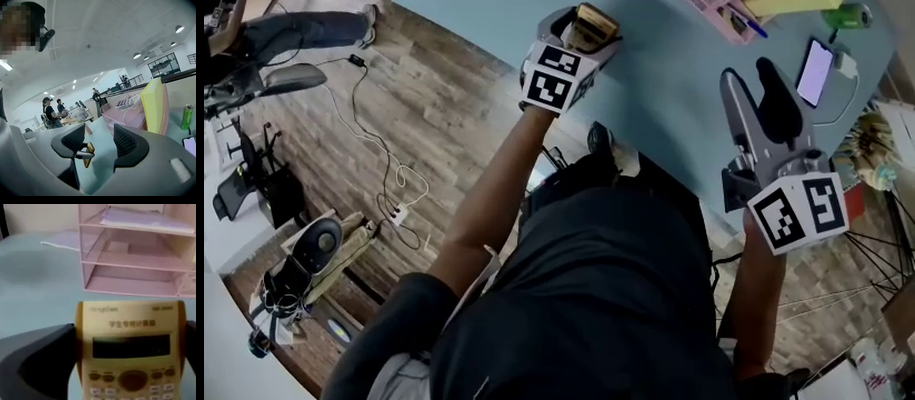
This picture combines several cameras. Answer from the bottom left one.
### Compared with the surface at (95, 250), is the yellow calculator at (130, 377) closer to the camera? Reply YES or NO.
YES

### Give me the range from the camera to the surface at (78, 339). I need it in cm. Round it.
Maybe 12 cm.

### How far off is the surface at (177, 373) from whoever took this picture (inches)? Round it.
Estimated at 4 in.

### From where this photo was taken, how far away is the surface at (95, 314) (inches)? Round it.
4 in from the camera.

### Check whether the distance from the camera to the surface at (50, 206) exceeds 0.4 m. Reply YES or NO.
YES

